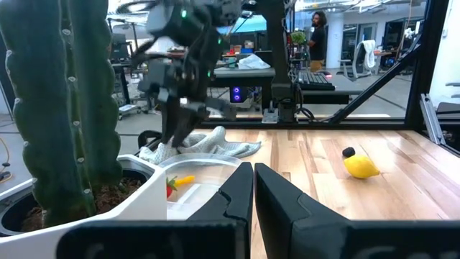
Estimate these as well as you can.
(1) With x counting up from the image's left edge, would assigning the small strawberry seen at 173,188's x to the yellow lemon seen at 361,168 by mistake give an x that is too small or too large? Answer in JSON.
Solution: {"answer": "too small"}
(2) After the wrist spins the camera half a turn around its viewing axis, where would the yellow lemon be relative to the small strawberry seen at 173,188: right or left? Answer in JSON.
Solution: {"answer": "left"}
